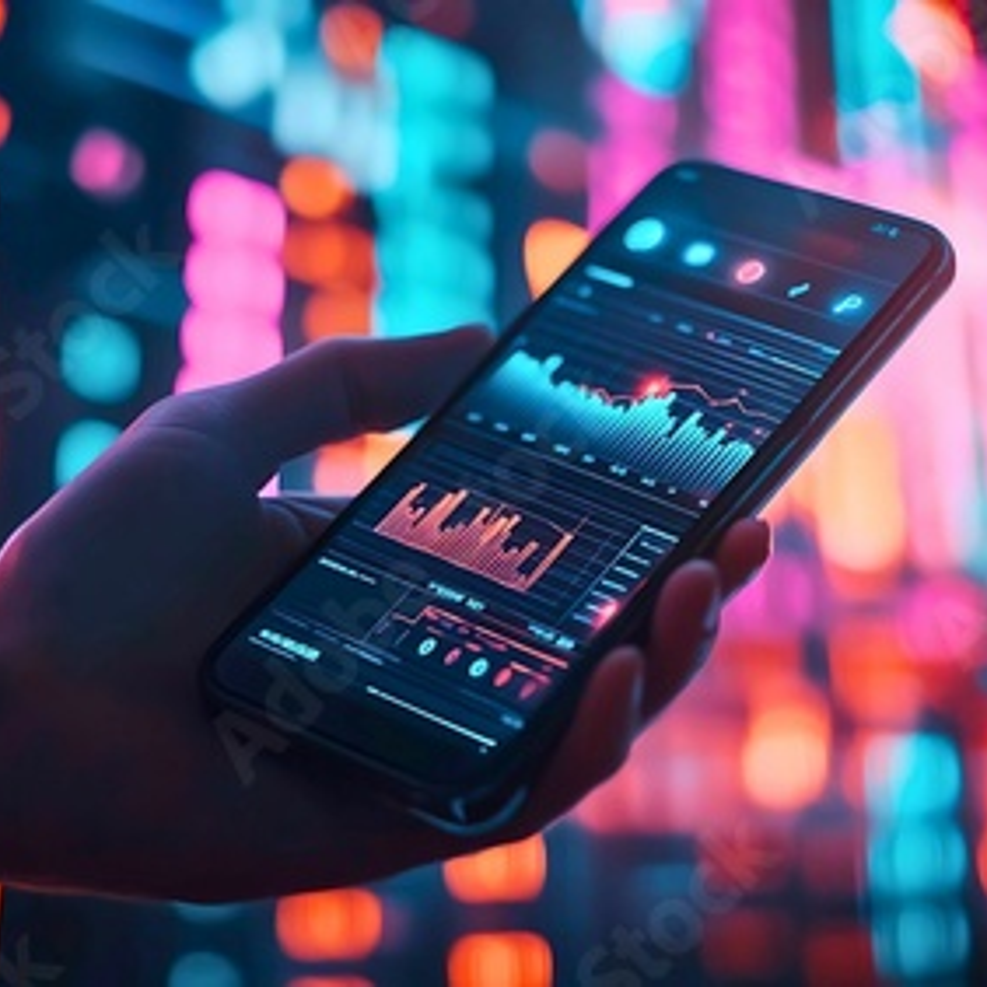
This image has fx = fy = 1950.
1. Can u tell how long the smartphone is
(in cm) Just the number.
16.0
